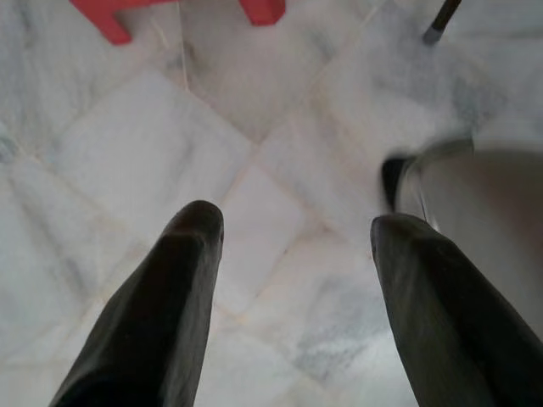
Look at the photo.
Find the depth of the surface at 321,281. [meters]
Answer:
0.639 meters
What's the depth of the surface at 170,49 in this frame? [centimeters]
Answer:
63.3 centimeters
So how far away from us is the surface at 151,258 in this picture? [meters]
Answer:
0.067 meters
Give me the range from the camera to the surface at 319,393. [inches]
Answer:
26.0 inches
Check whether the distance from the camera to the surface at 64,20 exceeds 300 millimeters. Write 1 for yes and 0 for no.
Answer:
1
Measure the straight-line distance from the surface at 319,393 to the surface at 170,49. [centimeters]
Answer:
70.1 centimeters
